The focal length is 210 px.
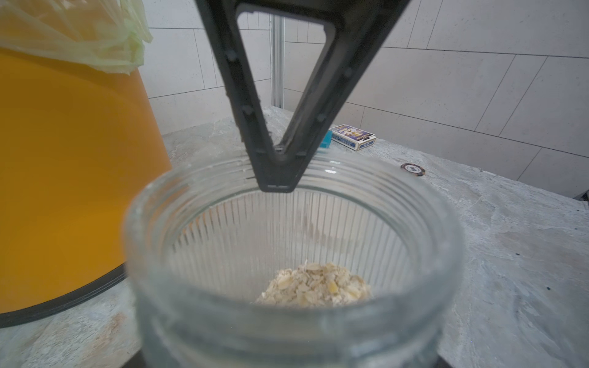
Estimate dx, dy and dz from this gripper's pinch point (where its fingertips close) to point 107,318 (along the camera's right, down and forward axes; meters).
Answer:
(-0.152, 0.049, 0.078)

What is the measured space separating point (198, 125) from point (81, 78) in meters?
0.415

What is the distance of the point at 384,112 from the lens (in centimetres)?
51.0

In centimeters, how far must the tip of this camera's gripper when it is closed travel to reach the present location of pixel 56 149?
17.9

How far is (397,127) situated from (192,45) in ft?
1.730

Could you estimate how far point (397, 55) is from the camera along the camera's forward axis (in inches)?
17.69

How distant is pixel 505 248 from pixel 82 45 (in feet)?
1.400

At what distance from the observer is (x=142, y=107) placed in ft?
0.644

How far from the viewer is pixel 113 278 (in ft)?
0.639

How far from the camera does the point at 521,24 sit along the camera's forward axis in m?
0.328

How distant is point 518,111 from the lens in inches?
14.29

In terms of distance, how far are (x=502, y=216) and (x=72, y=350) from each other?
0.486m

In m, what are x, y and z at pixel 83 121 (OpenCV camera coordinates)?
(-0.145, -0.048, 0.147)

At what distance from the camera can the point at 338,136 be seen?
0.454 m

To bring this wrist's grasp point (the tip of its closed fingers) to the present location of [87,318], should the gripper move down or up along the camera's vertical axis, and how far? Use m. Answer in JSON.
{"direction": "down", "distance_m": 0.049}

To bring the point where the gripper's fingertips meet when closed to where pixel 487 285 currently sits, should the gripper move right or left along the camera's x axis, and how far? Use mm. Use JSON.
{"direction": "right", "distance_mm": 200}

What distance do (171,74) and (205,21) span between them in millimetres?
534

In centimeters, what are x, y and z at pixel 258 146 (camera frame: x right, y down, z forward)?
(-1.1, -1.7, 8.3)

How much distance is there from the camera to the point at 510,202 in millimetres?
307

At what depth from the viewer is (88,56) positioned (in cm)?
13.5

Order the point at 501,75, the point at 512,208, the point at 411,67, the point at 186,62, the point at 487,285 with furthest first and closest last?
1. the point at 186,62
2. the point at 411,67
3. the point at 501,75
4. the point at 512,208
5. the point at 487,285

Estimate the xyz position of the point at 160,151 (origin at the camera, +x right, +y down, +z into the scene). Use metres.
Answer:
(-0.140, -0.043, 0.228)

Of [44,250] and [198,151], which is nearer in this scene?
[44,250]

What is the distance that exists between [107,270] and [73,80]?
0.149 metres

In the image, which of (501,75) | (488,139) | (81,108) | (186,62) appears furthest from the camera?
(186,62)

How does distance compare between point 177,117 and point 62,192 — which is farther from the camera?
point 177,117

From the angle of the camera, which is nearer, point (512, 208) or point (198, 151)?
point (512, 208)
